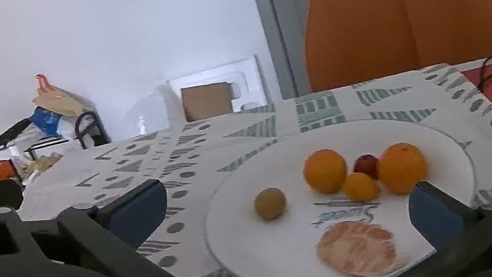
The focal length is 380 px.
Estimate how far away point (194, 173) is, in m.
0.43
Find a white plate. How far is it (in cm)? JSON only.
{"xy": [276, 255], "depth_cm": 26.7}
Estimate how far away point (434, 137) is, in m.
0.30
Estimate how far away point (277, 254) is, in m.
0.27
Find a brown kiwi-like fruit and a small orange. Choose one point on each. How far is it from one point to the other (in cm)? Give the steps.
Brown kiwi-like fruit: at (270, 202), depth ≈ 30.6 cm
Small orange: at (403, 166), depth ≈ 28.6 cm
Gap across the image ≈ 11.0 cm
Depth gap = 30.6 − 28.6 = 2.0 cm
Distance = √(gap across the image² + depth gap²) = √(11.0² + 2.0²) = 11.2 cm
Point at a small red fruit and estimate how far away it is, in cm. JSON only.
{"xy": [366, 164], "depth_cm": 32.0}
